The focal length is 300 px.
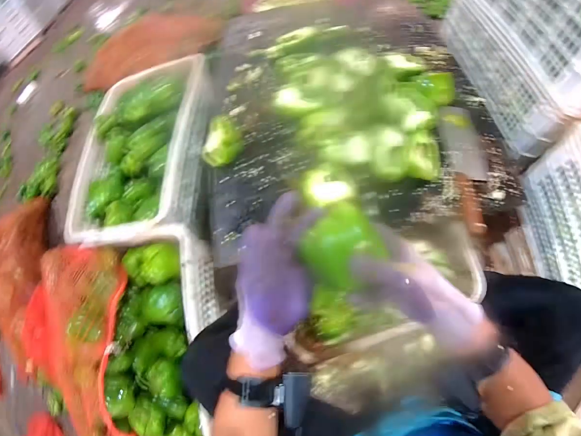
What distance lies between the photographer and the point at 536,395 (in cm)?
19.0

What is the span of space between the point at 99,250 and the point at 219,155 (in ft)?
1.22

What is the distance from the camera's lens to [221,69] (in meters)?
0.87

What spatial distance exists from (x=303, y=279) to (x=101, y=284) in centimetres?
44.3

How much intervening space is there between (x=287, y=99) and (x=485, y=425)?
659 millimetres

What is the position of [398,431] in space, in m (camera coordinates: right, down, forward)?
(0.131, 0.285, 0.308)

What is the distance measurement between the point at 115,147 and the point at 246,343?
66.4 centimetres

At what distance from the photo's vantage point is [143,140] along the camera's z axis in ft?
2.17

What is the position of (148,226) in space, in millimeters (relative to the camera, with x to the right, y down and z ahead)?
(-303, 8, 583)

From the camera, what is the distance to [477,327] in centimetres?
23.4

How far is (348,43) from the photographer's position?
2.090ft

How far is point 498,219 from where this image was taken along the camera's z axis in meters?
0.66

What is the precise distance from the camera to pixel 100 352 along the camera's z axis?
446 mm

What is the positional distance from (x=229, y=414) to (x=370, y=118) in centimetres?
50.5

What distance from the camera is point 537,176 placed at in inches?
19.47

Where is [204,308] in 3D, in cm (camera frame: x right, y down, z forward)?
(-18.4, 17.8, 58.3)

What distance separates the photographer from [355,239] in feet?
0.93

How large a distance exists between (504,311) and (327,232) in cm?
43.7
